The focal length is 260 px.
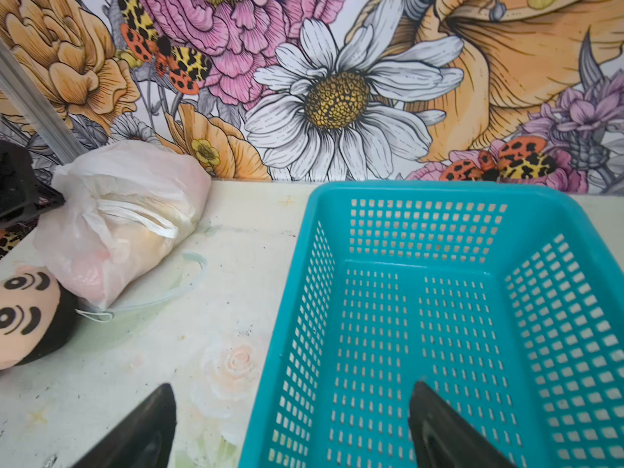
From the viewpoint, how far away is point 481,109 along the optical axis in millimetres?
399

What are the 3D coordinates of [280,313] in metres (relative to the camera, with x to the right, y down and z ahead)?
(-0.028, 0.064, 0.221)

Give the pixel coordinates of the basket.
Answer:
(430, 188)

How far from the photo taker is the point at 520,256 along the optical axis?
32.1cm

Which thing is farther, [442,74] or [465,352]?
[442,74]

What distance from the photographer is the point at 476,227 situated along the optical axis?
325 millimetres

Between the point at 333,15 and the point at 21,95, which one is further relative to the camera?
the point at 21,95

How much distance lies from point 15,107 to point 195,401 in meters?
0.651

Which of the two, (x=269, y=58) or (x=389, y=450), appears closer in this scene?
(x=389, y=450)

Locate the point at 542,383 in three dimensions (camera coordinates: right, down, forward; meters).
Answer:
(0.210, 0.128, 0.253)

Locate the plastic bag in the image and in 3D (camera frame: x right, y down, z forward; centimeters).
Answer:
[120,227], at (-26.7, -0.9, 34.3)

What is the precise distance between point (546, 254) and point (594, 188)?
0.882 feet

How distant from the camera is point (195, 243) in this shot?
0.438 m

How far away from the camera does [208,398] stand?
28.2 centimetres

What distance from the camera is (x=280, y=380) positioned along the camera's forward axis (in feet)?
0.625

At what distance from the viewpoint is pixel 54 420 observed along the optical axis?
0.271m

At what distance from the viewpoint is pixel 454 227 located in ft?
1.081

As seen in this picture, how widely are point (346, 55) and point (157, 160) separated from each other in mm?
325

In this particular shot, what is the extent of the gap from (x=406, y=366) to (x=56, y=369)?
43.6 cm
